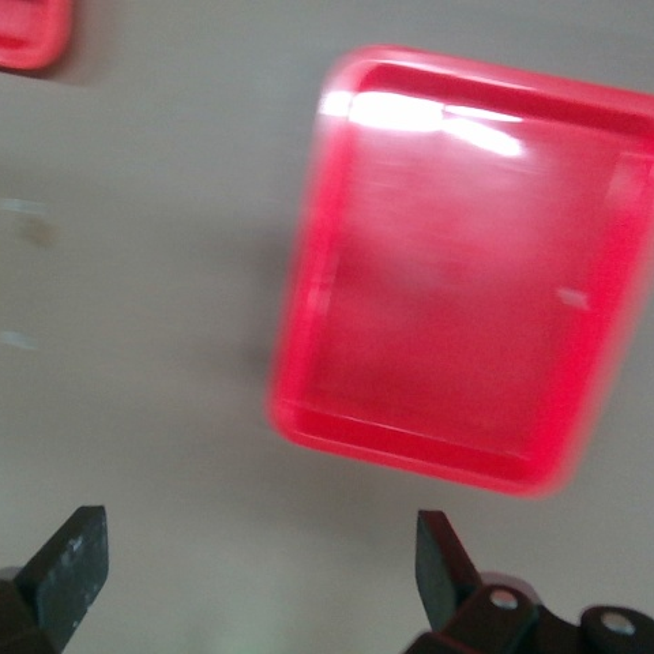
How far is it from the fingertips to the tray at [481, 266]? roughly 34.3 centimetres
